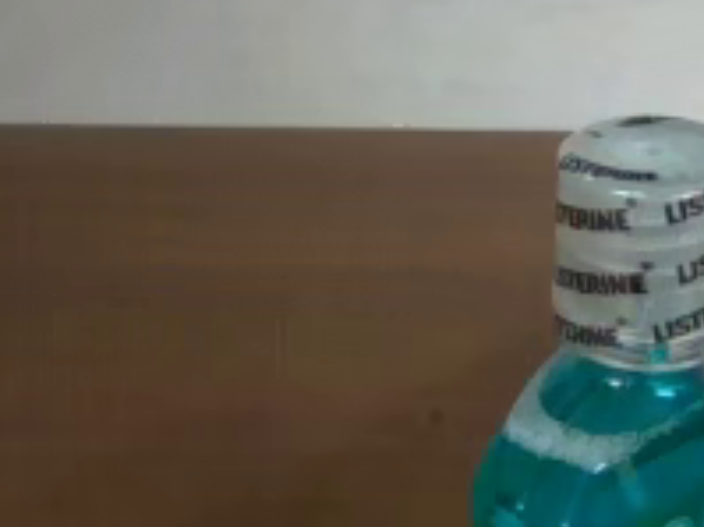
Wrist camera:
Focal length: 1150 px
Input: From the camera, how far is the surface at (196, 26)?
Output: 24.9 in
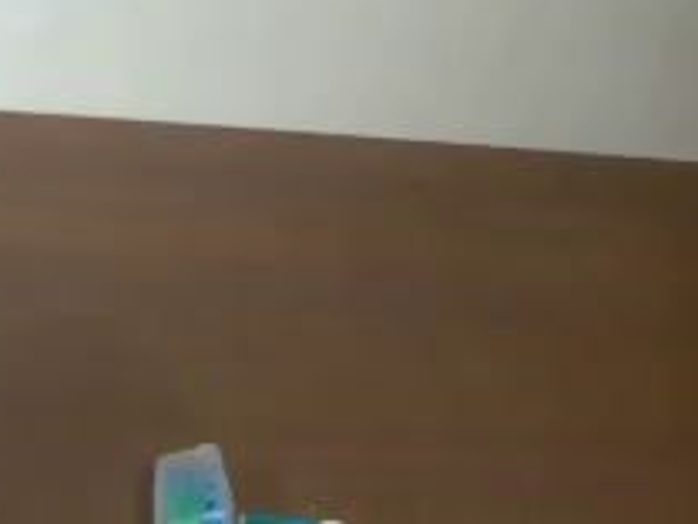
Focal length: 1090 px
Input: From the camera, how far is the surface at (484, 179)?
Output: 23.8 in
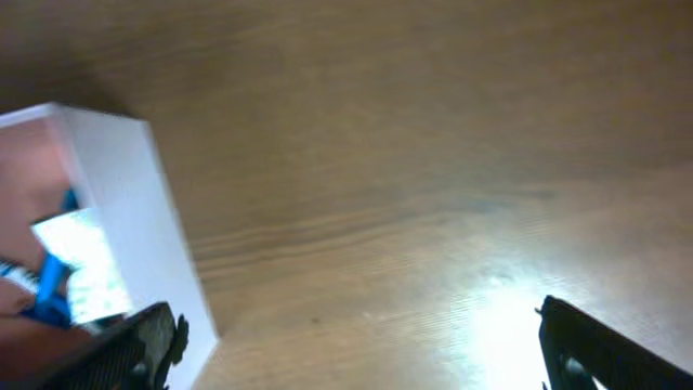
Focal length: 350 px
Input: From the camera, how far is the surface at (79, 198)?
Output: 10.9 in
